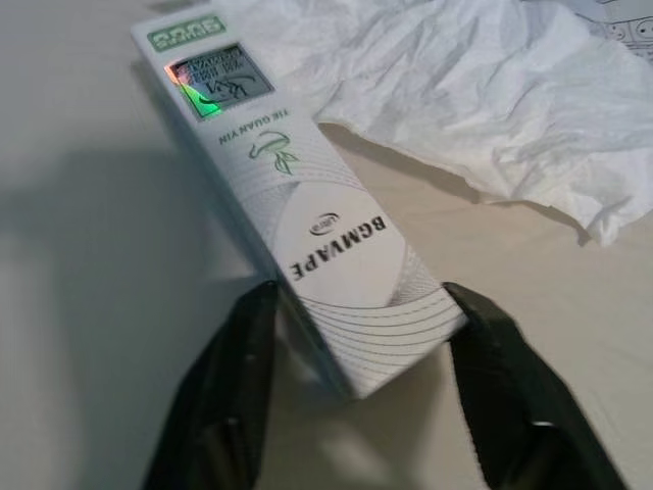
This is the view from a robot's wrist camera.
depth from camera for the spot at 541,126
Answer in a sentence.
Answer: The spot at 541,126 appears at a camera distance of 147 millimetres.
Looking at this photo, what's the depth of the spot at 243,283? Answer in a sentence.
Answer: In this image, the depth of the spot at 243,283 is roughly 123 millimetres.
Distance of the spot at 200,53 from the lens? Answer in a sentence.
Answer: Seen from the camera, the spot at 200,53 lies at a depth of 126 millimetres.
Looking at this photo, is the spot at 605,271 or the spot at 535,46 farther from where the picture was taken? Answer in a sentence.
Answer: Ranking the spot at 605,271 and the spot at 535,46 by depth, the farther comes out as the spot at 535,46.
